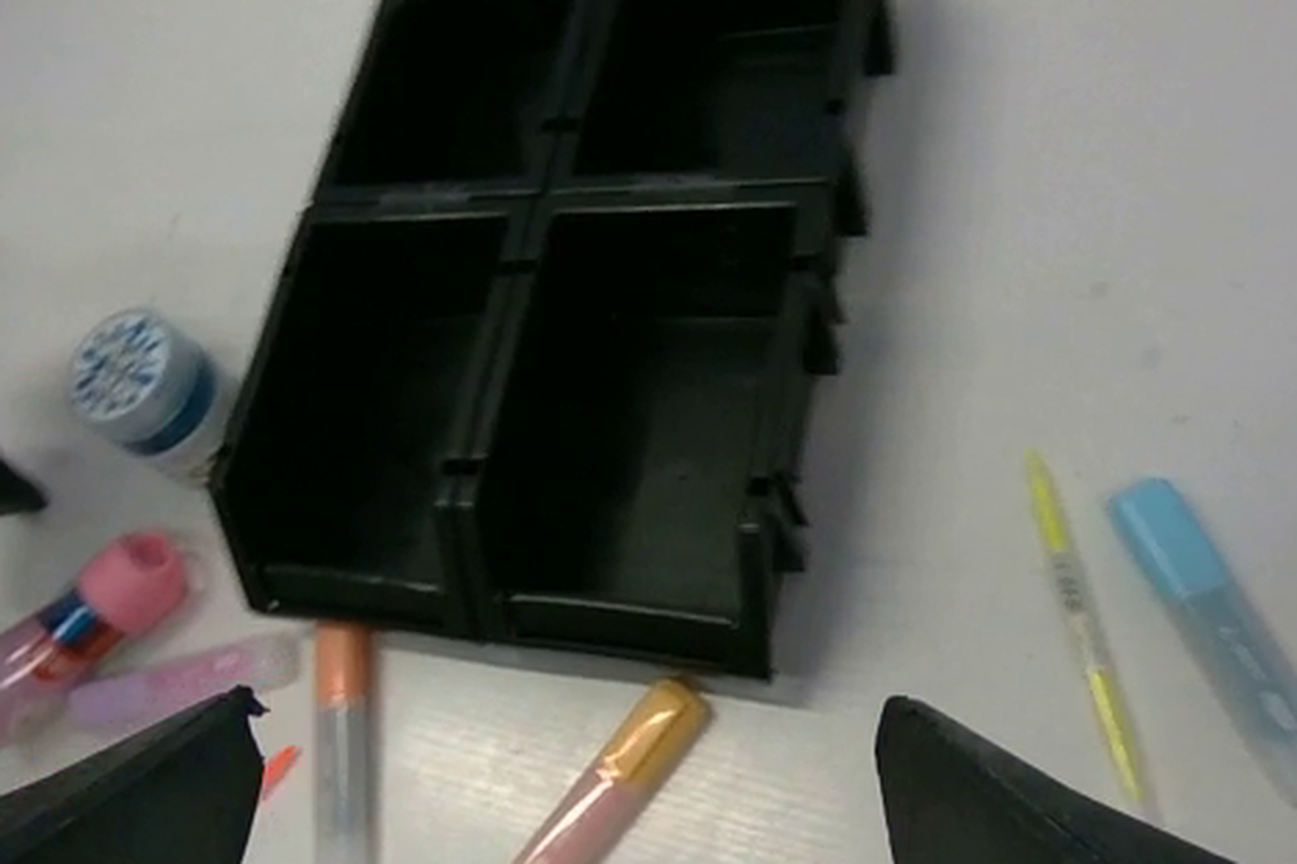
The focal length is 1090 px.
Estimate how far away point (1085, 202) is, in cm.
44.6
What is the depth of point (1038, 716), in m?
0.39
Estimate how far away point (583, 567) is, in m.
0.46
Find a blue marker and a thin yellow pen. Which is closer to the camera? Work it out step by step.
Blue marker: pixel (1254, 680), depth ~ 35.6 cm
Thin yellow pen: pixel (1052, 523), depth ~ 40.3 cm
Compare the depths: 35.6 < 40.3
Closer: blue marker
